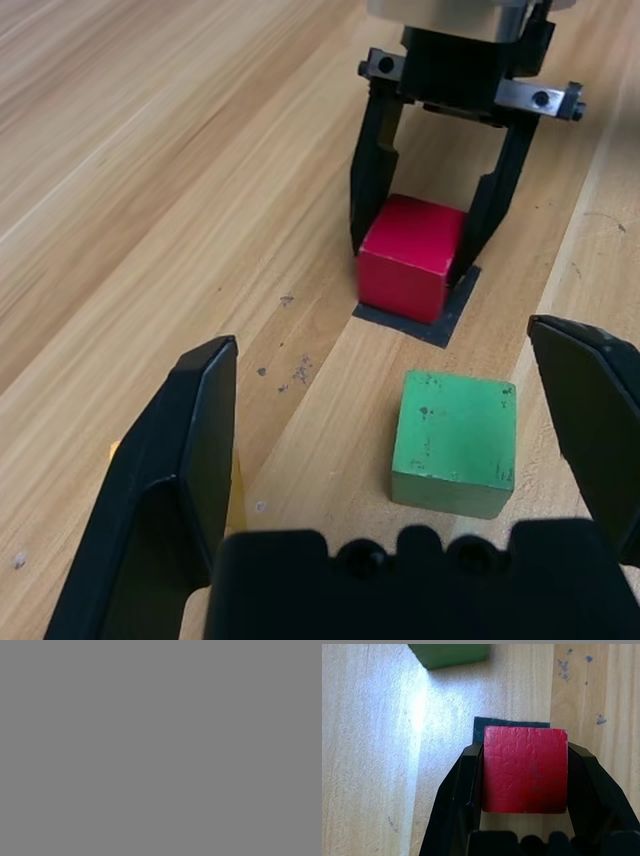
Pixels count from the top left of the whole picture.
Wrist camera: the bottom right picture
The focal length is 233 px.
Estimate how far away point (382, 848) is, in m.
0.14
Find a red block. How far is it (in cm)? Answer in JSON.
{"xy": [524, 768], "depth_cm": 10.6}
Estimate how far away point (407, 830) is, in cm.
14.0
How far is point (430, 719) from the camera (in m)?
0.15
